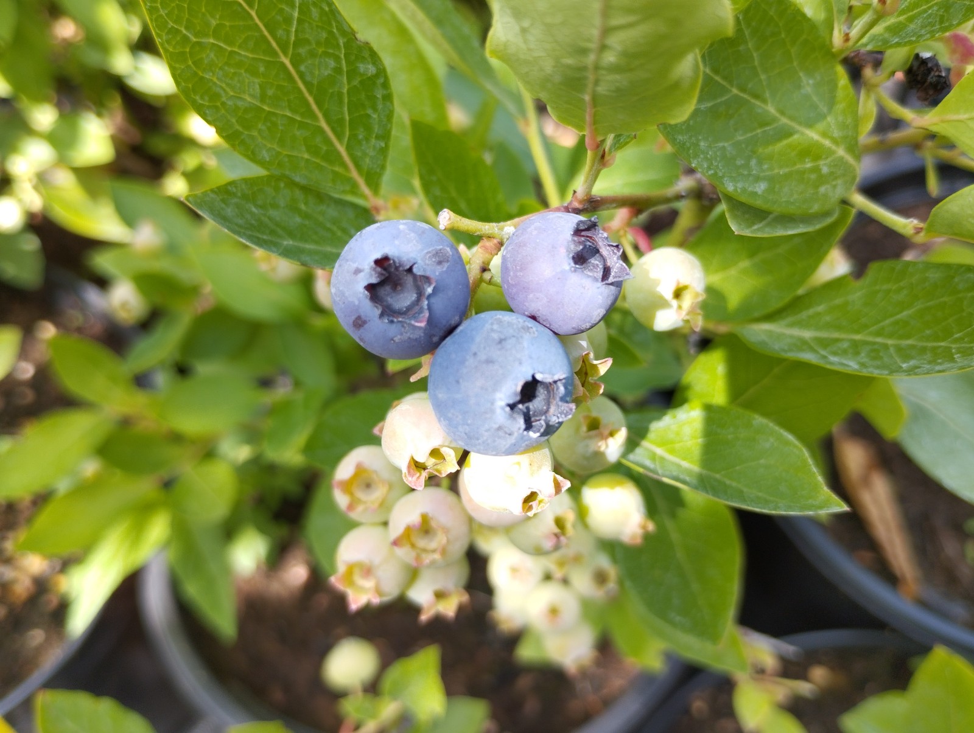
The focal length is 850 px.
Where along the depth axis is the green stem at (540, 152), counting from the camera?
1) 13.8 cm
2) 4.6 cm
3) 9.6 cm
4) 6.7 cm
1)
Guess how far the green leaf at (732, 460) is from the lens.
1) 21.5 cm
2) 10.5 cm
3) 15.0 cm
2)
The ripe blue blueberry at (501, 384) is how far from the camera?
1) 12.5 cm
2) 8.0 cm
2)
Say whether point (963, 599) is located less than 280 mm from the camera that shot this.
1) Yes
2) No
1)
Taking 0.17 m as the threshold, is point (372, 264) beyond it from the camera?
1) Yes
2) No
2)
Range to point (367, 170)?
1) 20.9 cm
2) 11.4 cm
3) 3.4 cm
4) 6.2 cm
2)
